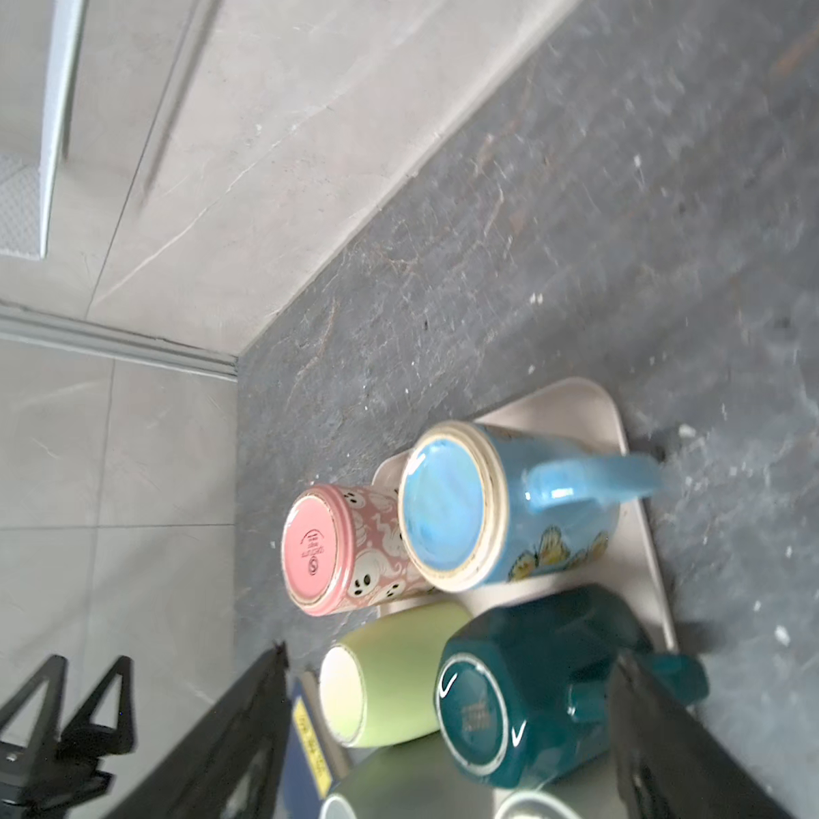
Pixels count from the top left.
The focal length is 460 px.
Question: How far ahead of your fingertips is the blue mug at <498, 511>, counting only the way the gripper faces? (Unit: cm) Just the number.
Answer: 11

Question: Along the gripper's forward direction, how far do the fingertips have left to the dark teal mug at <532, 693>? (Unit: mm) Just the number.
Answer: 67

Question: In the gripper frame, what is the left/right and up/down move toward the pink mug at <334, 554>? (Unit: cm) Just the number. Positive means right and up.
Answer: [-8, -13]

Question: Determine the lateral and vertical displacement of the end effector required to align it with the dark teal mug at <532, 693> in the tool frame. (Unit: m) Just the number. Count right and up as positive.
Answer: [0.03, -0.11]

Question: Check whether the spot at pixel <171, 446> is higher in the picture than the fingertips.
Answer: yes

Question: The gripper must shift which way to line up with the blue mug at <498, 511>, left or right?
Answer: right

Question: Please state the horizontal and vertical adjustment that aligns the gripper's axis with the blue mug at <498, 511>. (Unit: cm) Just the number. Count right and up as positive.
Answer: [2, -5]

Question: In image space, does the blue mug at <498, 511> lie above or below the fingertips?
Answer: above

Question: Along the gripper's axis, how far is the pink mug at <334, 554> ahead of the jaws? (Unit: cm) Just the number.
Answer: 17

